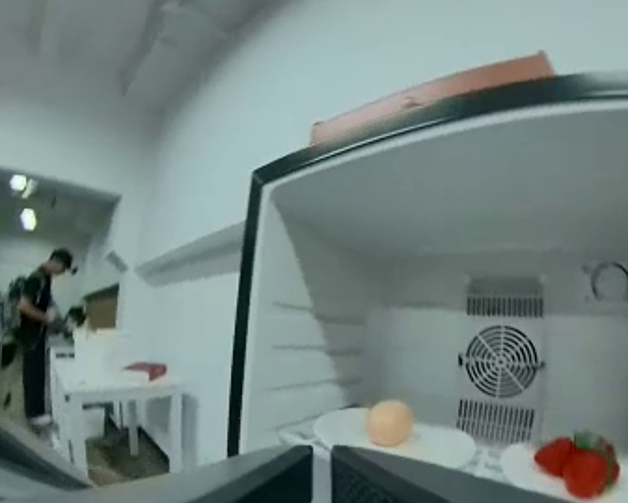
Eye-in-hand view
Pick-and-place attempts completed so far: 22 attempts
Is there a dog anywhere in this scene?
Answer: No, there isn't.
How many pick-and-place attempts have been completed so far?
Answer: So far, 22 attempts have been completed.
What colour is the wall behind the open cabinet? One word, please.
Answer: White
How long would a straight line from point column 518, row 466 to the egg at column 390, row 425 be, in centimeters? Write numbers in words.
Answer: eleven centimetres
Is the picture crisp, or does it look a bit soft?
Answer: The picture looks a bit soft and lacks fine detail.
